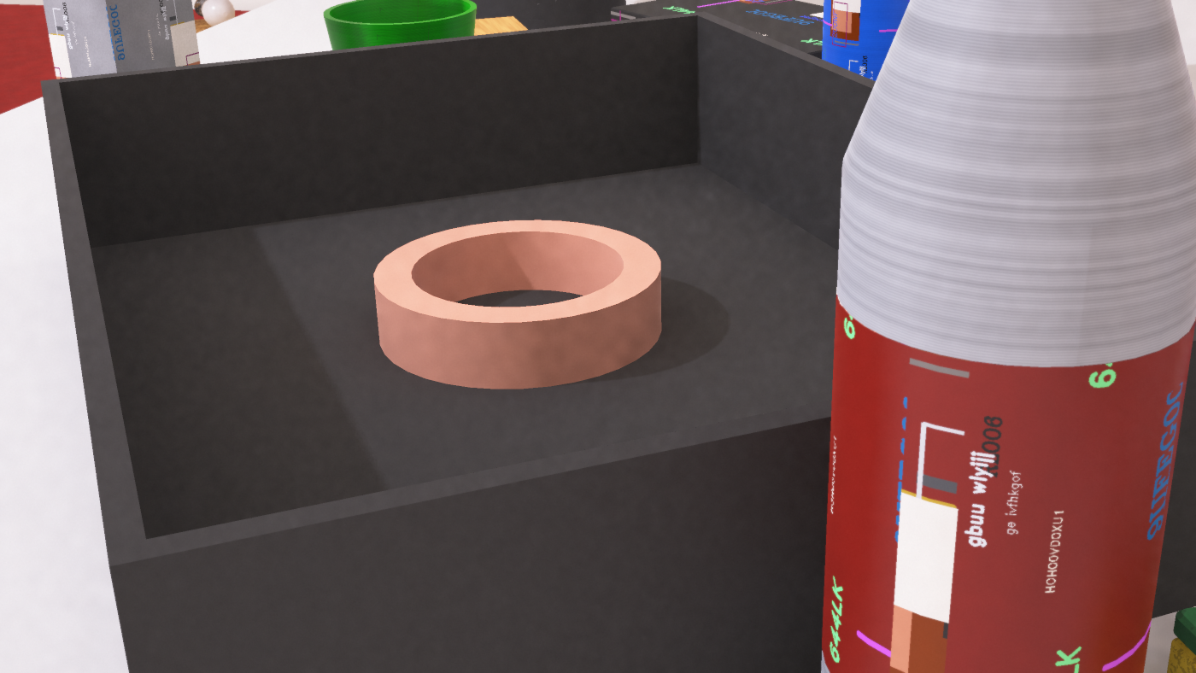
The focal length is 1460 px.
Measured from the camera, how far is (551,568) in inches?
11.41

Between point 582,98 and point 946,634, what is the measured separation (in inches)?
18.34

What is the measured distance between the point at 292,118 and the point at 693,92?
192 millimetres

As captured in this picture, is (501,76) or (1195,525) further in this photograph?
(501,76)

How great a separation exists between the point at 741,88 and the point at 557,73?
86 mm

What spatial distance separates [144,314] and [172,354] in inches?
1.69

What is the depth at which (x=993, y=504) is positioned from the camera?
237 millimetres

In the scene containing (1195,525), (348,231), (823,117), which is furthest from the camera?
(348,231)

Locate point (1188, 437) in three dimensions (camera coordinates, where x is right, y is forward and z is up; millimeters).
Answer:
(139, 342, -24)

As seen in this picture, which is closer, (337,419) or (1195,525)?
(1195,525)

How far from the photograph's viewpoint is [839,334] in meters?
0.254

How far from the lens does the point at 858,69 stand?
0.696 metres

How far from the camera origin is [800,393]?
1.562 ft

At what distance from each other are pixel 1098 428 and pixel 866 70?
48.6 cm

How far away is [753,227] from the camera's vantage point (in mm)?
626

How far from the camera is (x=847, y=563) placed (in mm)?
264

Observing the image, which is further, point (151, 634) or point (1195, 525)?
point (1195, 525)

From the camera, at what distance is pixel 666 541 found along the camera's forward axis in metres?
0.298

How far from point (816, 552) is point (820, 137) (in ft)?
1.024

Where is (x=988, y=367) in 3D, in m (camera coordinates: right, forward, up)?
(0.061, 0.229, -0.005)

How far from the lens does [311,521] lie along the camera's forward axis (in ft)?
0.879

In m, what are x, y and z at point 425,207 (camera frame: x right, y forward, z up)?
(-0.078, 0.663, 0.058)

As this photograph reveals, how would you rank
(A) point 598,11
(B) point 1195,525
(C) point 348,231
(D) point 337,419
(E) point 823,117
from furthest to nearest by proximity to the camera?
(A) point 598,11 → (C) point 348,231 → (E) point 823,117 → (D) point 337,419 → (B) point 1195,525
